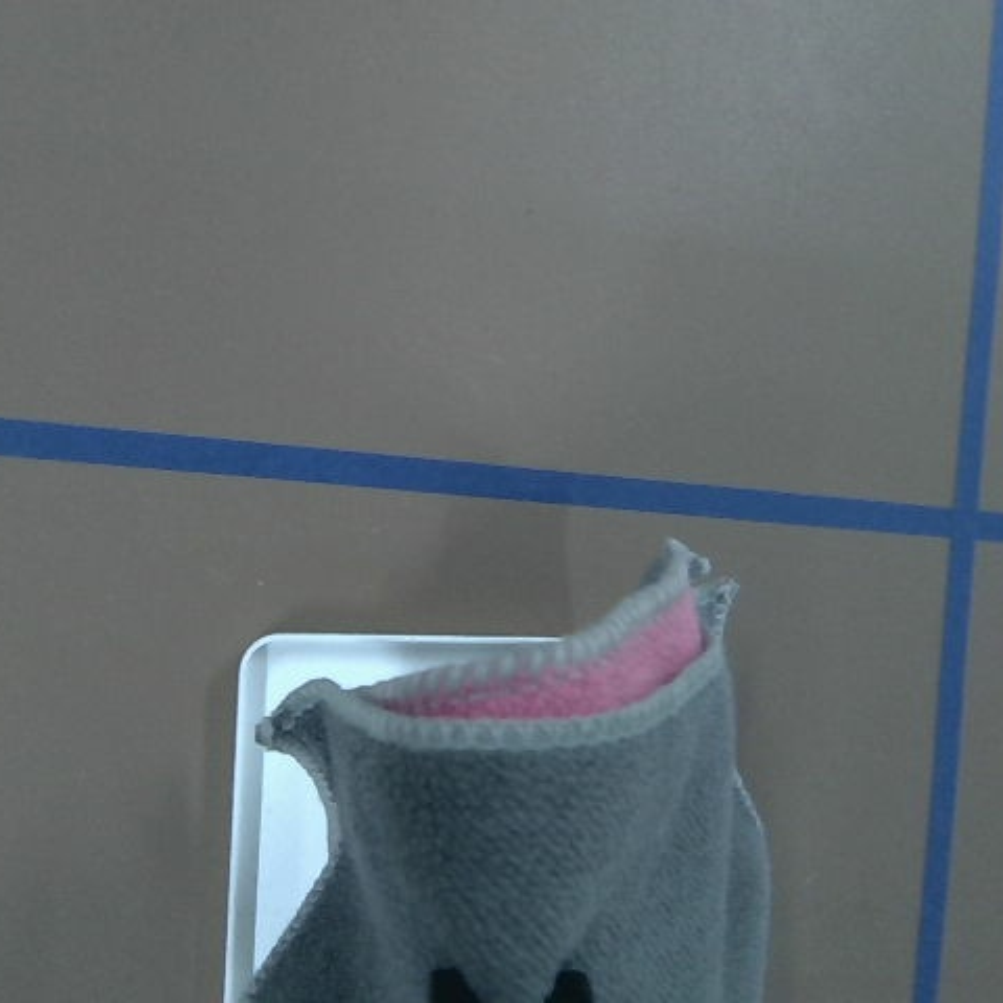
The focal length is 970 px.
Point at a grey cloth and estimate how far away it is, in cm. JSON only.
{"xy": [510, 855], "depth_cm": 12.7}
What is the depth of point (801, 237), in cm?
31.4
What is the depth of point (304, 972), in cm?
16.5
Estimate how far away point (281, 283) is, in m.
0.275
